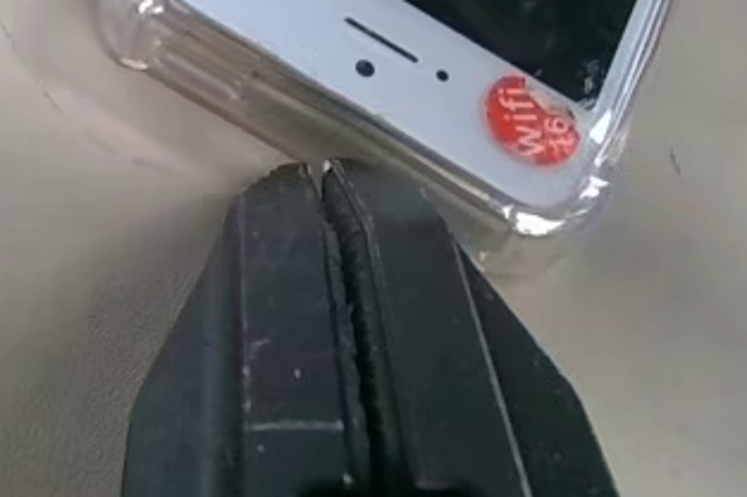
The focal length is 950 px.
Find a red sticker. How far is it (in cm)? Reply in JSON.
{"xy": [531, 125], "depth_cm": 10.3}
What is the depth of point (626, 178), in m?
0.113
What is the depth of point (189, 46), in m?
0.103
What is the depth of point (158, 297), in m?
0.094
